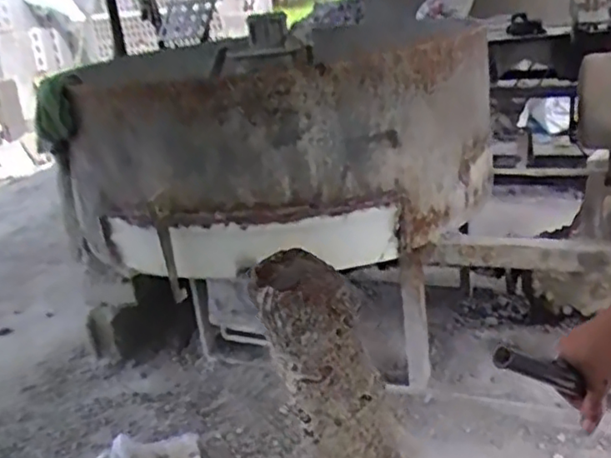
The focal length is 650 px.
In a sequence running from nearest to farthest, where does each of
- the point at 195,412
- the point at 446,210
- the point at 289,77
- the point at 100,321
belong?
the point at 289,77 < the point at 446,210 < the point at 195,412 < the point at 100,321

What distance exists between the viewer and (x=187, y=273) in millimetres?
1612

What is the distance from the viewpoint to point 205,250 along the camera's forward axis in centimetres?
159.5

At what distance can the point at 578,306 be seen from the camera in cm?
181.4

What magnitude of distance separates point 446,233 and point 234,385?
0.831 metres

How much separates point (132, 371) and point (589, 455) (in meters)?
1.480

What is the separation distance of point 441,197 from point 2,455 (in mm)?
1446

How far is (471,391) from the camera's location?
6.281 ft

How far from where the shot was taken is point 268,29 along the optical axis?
2108 mm

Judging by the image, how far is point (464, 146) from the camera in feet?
5.690

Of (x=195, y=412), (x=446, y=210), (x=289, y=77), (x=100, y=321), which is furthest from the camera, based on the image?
(x=100, y=321)

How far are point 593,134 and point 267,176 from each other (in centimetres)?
83.9

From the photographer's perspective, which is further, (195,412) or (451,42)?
(195,412)

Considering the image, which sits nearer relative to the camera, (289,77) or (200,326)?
(289,77)

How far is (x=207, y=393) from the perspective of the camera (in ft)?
6.684

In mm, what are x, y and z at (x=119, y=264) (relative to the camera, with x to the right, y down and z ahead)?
(-529, 101, 1880)

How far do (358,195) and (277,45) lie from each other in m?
0.793

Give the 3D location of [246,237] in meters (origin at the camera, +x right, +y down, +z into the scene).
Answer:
(-0.143, 0.021, 1.594)

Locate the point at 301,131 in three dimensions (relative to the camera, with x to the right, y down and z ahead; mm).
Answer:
(-9, -224, 1509)

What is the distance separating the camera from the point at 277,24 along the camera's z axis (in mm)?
2052

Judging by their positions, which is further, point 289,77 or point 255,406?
point 255,406

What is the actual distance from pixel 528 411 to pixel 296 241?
825mm

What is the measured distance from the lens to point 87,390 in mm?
2220
